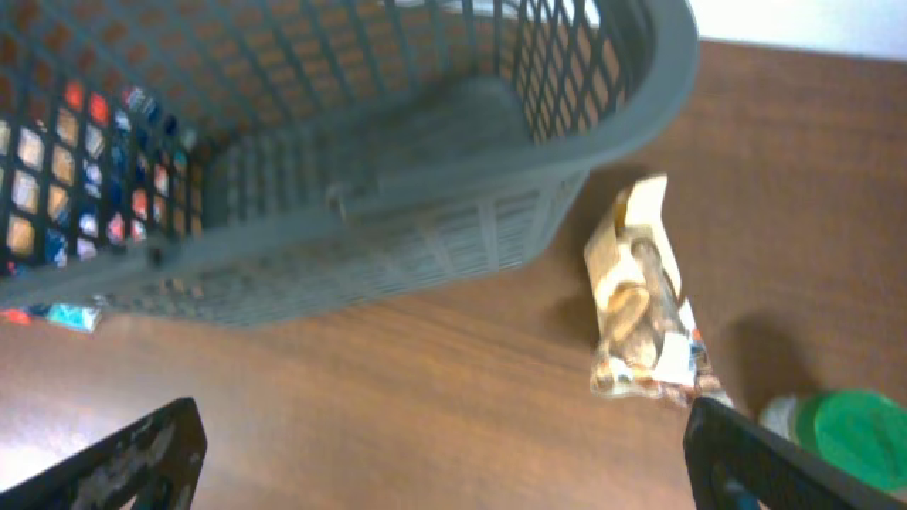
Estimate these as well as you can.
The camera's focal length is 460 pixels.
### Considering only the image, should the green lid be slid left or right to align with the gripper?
Left.

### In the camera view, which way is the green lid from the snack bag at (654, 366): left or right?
Right.

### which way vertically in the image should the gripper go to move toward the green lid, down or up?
Down.

